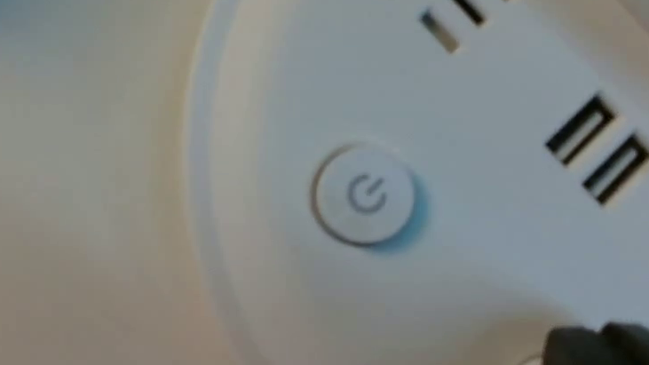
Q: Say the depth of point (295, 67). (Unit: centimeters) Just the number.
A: 12.2
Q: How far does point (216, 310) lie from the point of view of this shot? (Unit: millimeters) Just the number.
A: 122
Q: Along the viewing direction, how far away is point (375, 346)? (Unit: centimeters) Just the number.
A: 11.9
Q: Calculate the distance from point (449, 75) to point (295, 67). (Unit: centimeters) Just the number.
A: 2.4
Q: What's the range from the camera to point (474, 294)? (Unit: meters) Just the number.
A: 0.122
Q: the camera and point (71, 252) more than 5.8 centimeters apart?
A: yes
